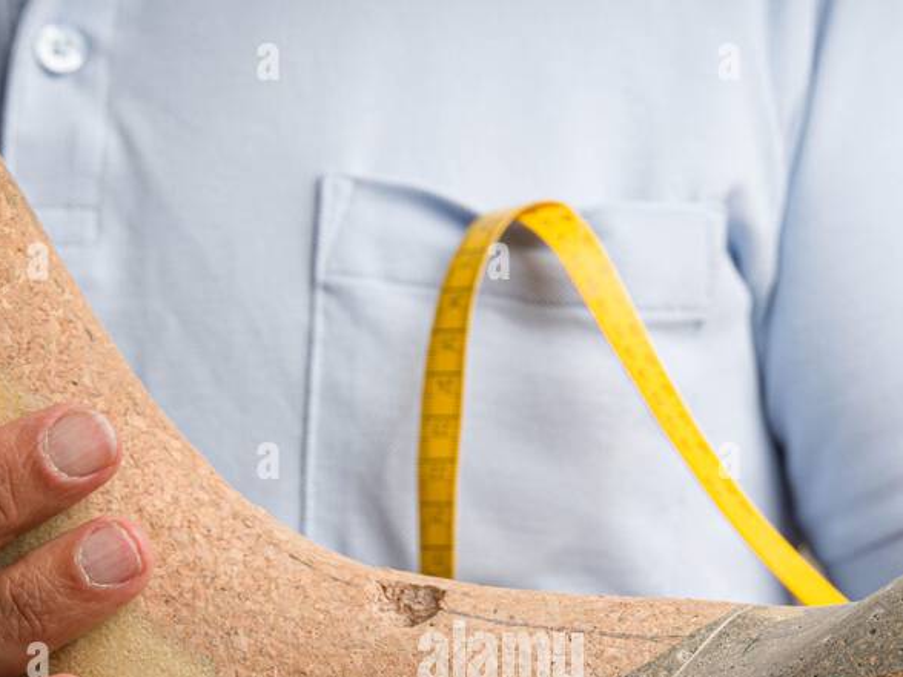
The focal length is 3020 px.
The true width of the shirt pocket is 12cm.
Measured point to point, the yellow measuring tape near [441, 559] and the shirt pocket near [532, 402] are 4cm apart.
